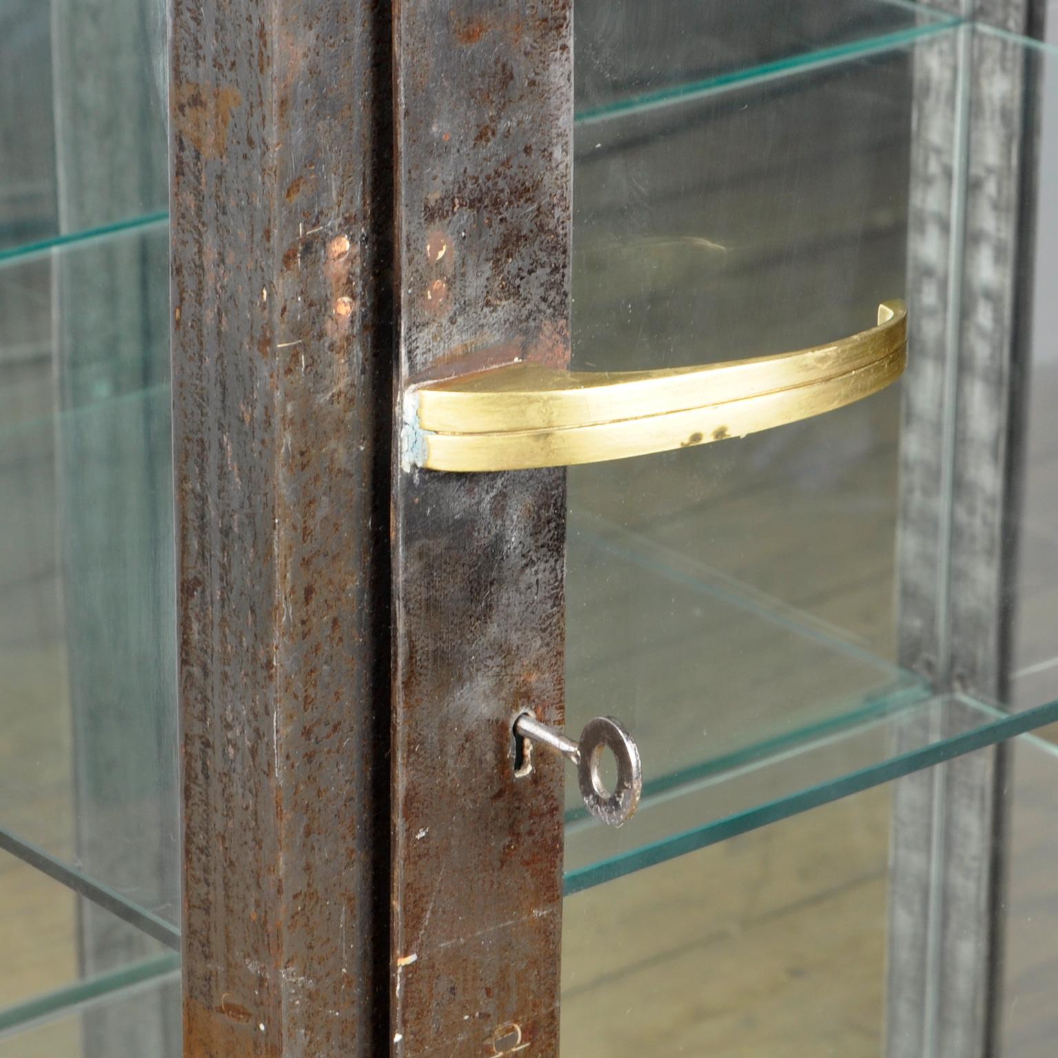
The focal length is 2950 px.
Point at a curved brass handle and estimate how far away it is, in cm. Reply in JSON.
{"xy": [638, 402], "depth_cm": 57.7}
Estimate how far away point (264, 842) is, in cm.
61.2
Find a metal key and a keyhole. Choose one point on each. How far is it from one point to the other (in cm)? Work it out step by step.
Metal key: at (592, 760), depth: about 62.3 cm
Keyhole: at (522, 754), depth: about 64.2 cm
Gap across the image: about 1.5 cm
Depth gap = 64.2 - 62.3 = 1.9 cm
Distance = sqrt(gap across the image^2 + depth gap^2) = sqrt(1.5^2 + 1.9^2) = 2.4 cm
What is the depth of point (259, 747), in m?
0.61
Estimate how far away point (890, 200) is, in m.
0.77
